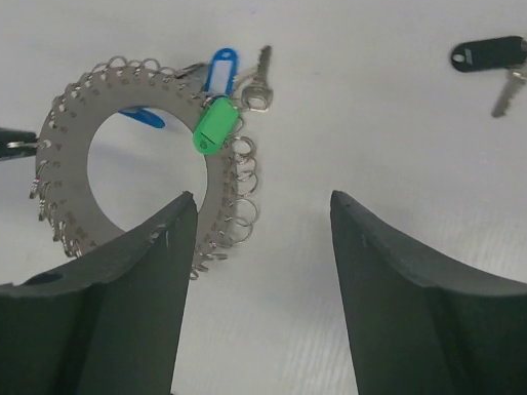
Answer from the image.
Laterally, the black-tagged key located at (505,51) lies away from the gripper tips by 16 centimeters right.
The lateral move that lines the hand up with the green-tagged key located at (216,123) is 3 centimeters left.
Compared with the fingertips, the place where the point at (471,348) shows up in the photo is lower.
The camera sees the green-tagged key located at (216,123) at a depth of 28 centimeters.
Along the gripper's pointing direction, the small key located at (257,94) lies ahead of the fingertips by 15 centimeters.
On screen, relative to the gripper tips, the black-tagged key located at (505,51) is higher.
